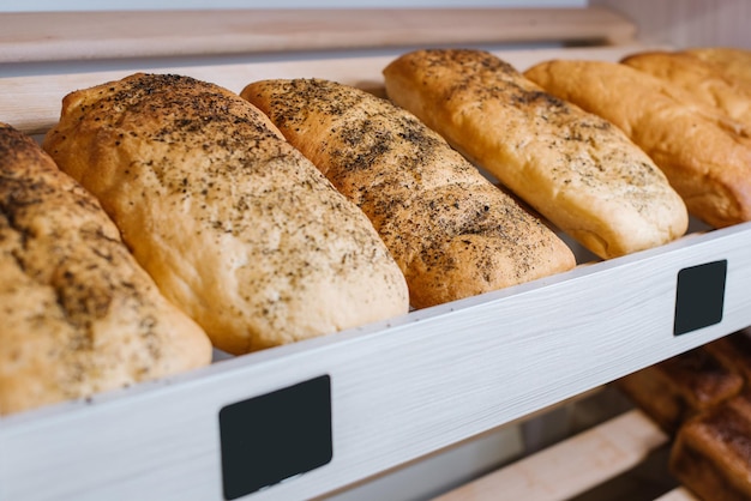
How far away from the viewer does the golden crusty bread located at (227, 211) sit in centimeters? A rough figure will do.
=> 57
